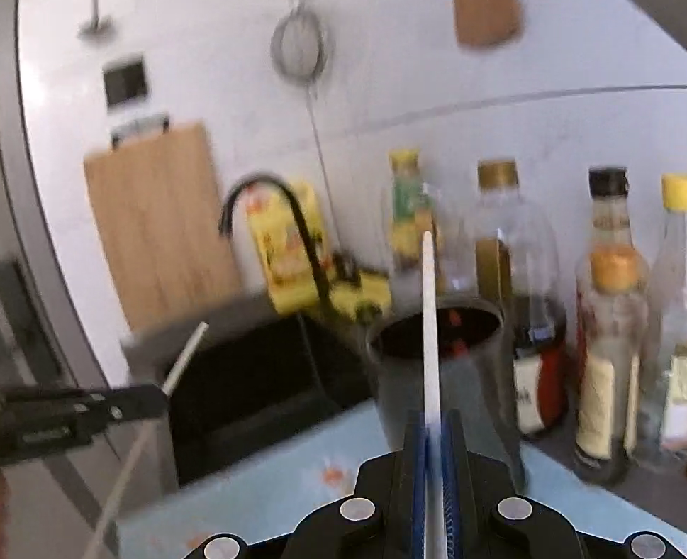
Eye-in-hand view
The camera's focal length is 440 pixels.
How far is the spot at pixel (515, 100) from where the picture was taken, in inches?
15.6in
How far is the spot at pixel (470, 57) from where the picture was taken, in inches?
17.0in
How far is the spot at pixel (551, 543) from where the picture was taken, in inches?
2.2in
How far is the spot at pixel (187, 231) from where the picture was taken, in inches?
32.6in
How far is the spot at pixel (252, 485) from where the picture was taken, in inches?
16.3in
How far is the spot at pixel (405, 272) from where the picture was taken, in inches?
19.4in
